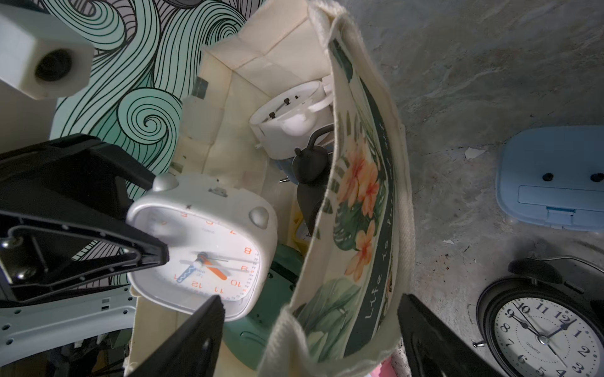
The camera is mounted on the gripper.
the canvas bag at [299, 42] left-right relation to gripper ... Left
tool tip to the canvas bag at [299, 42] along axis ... 17.1 cm
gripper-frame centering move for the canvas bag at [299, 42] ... Left by 1.0 cm, then up by 11.2 cm
